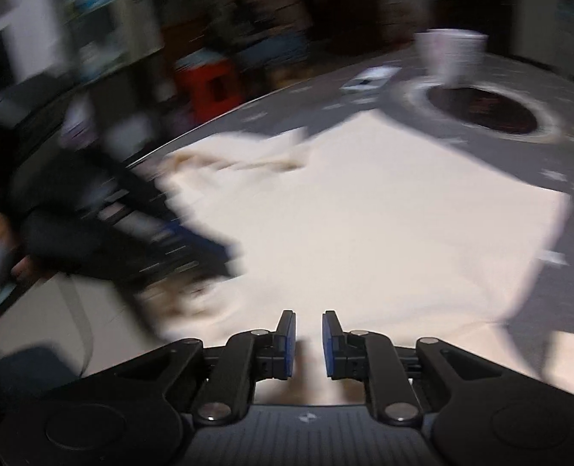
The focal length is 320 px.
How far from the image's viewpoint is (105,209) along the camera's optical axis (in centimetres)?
18.2

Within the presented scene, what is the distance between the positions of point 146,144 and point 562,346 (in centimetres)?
210.2

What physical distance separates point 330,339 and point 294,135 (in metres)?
0.298

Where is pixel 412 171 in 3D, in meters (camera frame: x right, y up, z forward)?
(0.126, 0.063, 0.301)

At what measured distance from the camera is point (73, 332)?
0.221 meters

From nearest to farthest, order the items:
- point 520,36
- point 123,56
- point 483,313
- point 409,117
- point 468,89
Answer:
1. point 483,313
2. point 409,117
3. point 468,89
4. point 123,56
5. point 520,36

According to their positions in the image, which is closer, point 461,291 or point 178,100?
point 461,291

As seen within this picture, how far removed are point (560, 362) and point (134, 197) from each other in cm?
31.6

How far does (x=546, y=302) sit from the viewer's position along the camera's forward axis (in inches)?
6.82

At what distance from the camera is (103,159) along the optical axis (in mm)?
210

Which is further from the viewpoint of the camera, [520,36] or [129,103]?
[520,36]

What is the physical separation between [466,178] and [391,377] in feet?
0.916

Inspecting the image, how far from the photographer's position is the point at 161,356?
0.258 feet

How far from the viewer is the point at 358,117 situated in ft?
1.290

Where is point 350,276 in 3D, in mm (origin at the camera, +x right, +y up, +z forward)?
(44, -30, 216)

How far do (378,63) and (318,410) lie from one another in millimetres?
788

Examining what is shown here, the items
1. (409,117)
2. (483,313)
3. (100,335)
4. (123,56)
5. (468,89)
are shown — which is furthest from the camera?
(123,56)

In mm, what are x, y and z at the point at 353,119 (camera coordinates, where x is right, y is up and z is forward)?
(85, 148, 391)

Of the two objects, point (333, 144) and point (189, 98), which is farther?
point (189, 98)

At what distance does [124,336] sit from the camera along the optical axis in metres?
0.212

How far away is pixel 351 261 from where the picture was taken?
0.743 ft

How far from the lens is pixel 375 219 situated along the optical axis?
10.08 inches

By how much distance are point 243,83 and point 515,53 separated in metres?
3.895
